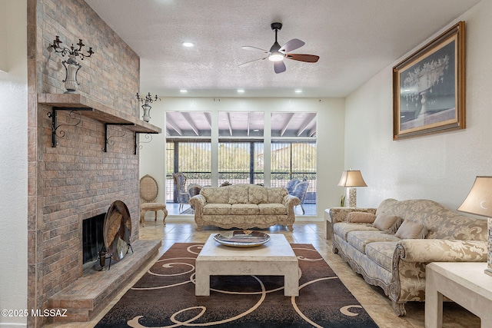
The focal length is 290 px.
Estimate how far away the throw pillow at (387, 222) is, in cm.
370.7
